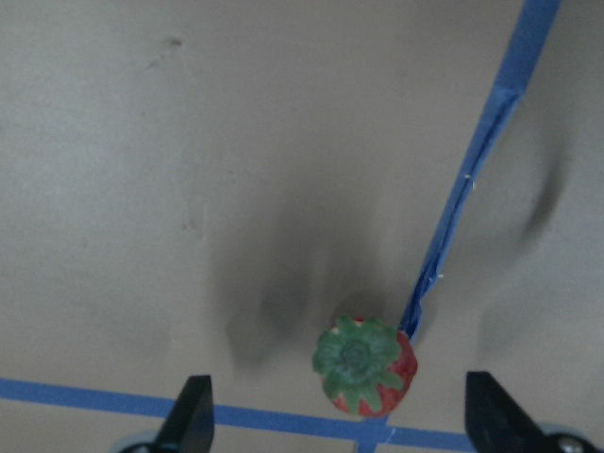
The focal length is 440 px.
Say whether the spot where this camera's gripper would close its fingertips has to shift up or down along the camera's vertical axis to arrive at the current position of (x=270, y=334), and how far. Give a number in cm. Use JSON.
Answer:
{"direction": "up", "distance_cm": 2.1}

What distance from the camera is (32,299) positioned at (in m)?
0.142

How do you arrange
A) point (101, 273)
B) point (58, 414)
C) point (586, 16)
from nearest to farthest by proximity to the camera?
point (586, 16), point (101, 273), point (58, 414)

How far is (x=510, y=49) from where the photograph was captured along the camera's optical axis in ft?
0.392

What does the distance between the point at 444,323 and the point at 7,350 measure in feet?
0.500

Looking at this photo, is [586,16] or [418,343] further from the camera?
[418,343]

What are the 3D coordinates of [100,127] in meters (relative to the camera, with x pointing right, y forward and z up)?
(-0.056, 0.122, 0.028)

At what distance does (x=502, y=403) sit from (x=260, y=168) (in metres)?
0.096

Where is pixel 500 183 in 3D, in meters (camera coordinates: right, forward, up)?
(0.061, 0.135, 0.014)

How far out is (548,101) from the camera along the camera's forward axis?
0.413ft

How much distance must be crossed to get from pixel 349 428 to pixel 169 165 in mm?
123

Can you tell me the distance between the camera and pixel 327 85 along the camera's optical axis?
0.121 meters

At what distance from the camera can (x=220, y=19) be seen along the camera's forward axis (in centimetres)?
11.3

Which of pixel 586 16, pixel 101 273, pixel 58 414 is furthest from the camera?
pixel 58 414

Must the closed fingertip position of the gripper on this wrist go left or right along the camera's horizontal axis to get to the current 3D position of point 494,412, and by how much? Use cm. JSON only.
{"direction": "right", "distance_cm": 4.2}

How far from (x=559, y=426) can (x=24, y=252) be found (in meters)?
0.212

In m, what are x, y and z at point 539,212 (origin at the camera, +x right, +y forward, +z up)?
(0.076, 0.140, 0.005)

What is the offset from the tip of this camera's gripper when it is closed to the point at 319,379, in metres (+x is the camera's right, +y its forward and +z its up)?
(-0.006, 0.003, 0.001)

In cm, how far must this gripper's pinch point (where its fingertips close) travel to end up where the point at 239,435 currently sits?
4.6

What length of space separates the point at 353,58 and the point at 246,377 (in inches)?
4.49

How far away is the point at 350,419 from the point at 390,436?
0.064ft

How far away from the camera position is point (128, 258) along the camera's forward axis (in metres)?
0.138

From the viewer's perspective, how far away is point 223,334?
152 millimetres

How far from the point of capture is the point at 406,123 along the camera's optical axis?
0.126 m

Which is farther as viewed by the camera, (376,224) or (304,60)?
(376,224)

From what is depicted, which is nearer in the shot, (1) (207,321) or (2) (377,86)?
(2) (377,86)

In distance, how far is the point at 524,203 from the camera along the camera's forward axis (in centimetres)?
13.9
